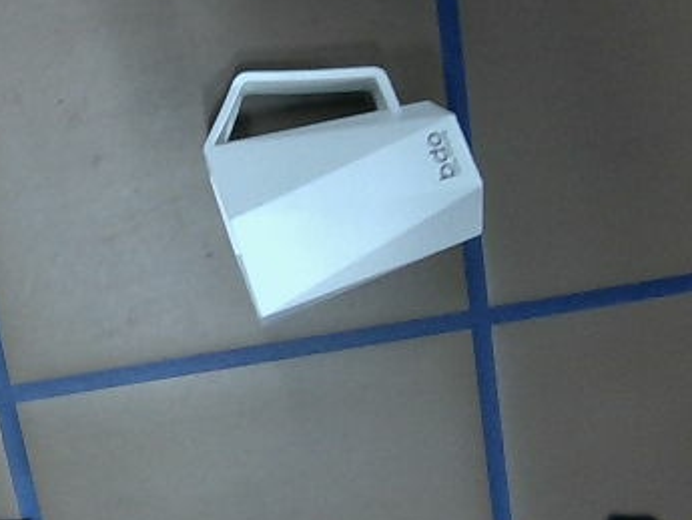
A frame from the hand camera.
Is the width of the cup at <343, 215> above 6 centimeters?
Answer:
yes
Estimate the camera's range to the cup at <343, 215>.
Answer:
~37.8 centimeters
